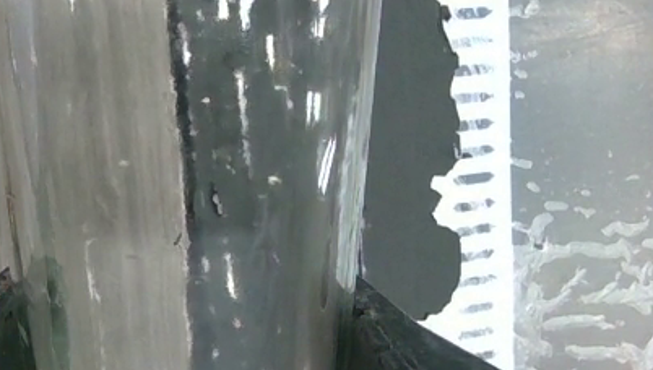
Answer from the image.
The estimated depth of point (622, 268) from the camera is 0.329 m.
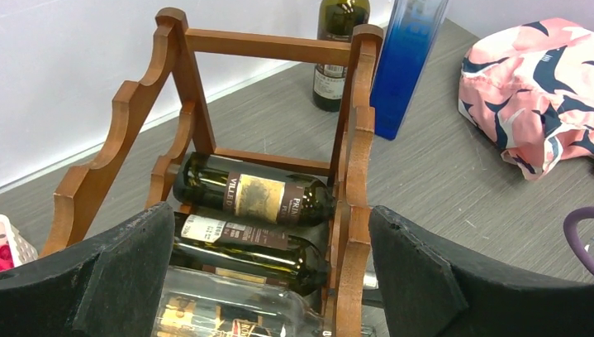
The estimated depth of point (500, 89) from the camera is 0.592 m.
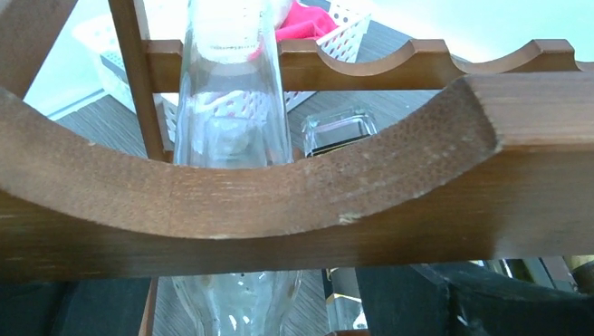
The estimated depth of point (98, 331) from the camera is 0.091 m.
